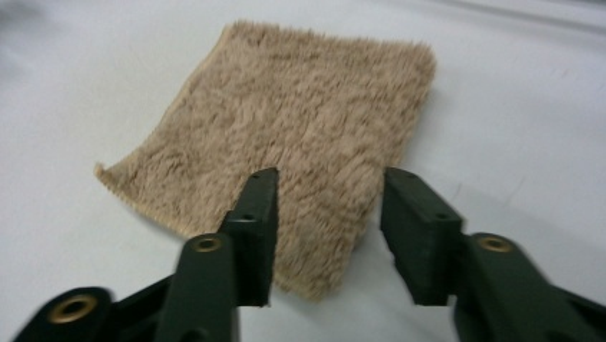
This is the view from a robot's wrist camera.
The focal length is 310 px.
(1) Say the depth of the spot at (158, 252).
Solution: about 14.9 cm
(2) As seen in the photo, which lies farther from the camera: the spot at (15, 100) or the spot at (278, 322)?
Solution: the spot at (15, 100)
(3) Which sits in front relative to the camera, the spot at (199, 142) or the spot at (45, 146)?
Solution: the spot at (199, 142)
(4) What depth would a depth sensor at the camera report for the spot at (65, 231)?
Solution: about 16.7 cm
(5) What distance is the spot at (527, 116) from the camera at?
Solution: about 14.4 cm
